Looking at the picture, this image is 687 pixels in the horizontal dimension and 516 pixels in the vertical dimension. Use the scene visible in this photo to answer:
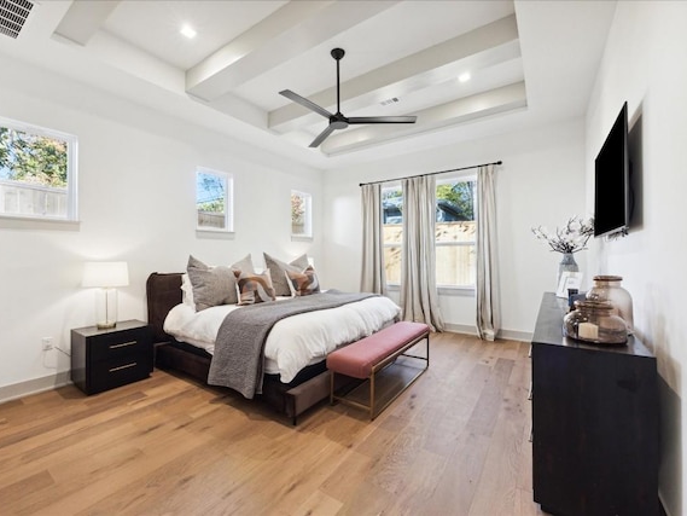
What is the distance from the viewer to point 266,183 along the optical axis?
5059 mm

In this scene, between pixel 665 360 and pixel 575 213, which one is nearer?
pixel 665 360

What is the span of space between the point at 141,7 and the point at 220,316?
2.48 meters

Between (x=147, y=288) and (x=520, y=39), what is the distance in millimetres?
4080

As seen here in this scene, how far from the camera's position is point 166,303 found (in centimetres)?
353

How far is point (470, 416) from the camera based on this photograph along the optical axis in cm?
245

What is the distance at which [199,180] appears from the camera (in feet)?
13.9

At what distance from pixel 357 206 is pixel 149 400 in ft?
13.7

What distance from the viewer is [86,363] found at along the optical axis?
8.95 ft

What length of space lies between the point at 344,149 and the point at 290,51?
2.50m

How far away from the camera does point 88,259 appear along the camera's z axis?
10.3 feet

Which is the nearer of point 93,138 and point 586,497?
point 586,497

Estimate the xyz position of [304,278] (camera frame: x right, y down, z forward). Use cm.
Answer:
(-48, 26, 413)

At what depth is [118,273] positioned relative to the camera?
2.97m

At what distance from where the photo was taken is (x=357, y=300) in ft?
11.8

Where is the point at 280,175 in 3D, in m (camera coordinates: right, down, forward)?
(-1.01, -1.32, 5.32)

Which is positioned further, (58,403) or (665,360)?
(58,403)

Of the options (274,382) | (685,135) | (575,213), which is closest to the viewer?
(685,135)

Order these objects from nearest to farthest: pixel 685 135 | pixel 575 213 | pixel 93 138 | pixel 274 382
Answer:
1. pixel 685 135
2. pixel 274 382
3. pixel 93 138
4. pixel 575 213

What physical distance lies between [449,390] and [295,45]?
3.12 metres

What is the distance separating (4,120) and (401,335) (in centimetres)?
378

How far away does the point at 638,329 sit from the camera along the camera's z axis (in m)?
1.85

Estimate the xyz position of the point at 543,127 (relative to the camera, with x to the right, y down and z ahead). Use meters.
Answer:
(2.53, -1.65, 4.22)
